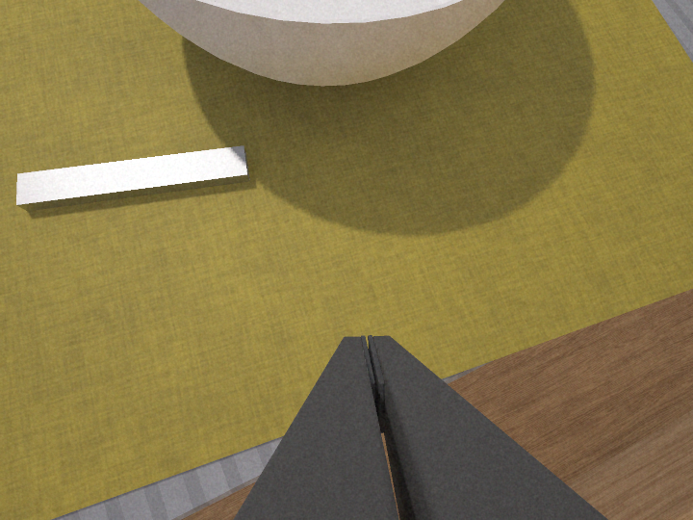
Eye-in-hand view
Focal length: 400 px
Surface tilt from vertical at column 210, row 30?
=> 14°
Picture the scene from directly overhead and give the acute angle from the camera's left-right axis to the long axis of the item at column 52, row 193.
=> 10°
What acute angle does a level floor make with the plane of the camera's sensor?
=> 16°
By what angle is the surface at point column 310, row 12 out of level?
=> 0°
